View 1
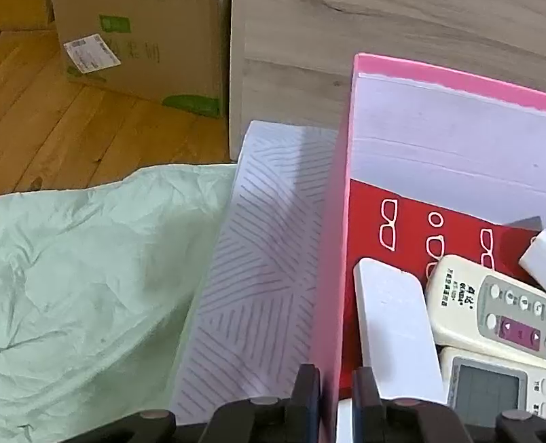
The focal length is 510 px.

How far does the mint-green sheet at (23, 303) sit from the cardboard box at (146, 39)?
45.6 cm
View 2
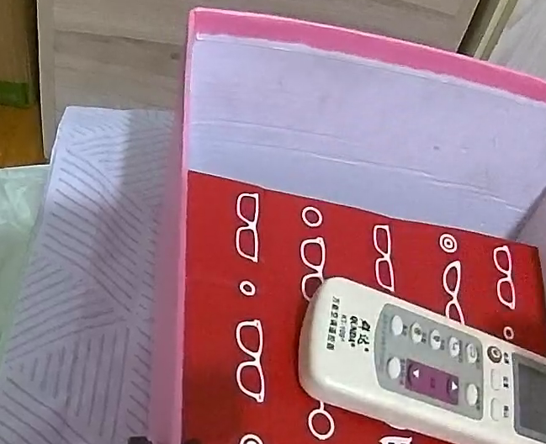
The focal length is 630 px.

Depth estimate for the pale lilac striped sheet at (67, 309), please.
24.5 cm
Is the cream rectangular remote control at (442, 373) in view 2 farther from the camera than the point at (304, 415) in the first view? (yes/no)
Yes
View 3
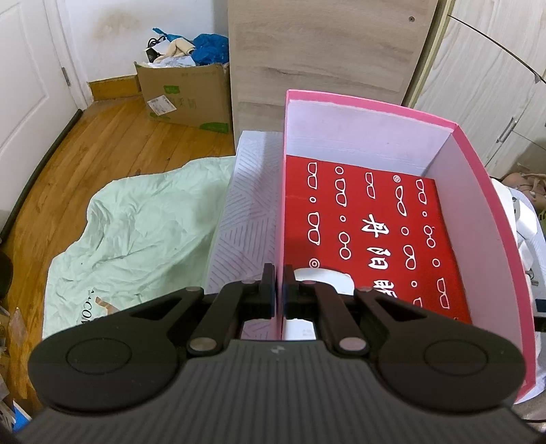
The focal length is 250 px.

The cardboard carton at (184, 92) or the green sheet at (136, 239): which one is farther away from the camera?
The cardboard carton
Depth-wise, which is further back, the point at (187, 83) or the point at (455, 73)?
The point at (187, 83)
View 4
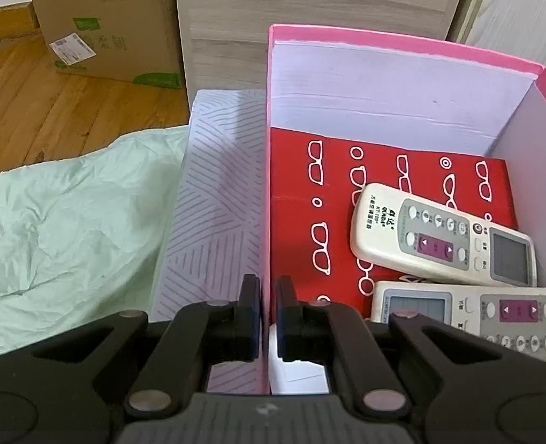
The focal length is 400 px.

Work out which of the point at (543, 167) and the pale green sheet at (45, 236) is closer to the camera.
The point at (543, 167)
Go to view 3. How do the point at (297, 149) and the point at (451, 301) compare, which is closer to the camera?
The point at (451, 301)
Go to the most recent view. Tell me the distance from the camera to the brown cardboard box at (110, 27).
68.1 cm
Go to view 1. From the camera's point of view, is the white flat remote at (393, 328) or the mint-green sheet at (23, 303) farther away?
The mint-green sheet
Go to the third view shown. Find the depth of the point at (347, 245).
23.3 cm
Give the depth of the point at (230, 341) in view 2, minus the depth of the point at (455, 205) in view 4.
-3.9 cm
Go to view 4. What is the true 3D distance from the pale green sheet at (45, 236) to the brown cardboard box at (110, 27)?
42.6 cm
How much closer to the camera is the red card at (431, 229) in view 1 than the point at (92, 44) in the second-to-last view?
45.6 cm
